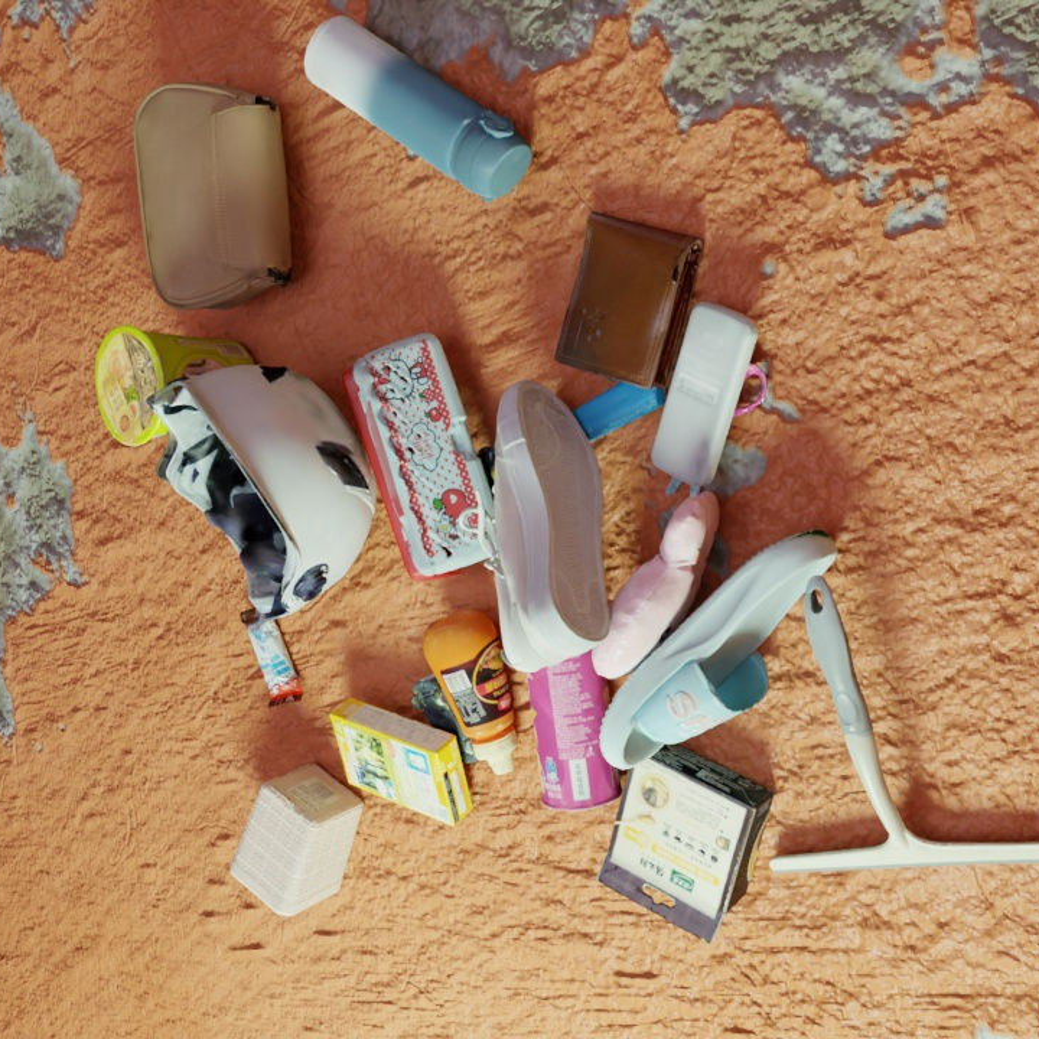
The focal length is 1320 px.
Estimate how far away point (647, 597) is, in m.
0.988
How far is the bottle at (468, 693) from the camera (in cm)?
117.5
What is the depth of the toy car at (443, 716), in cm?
121.1
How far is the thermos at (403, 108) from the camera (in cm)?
109.6
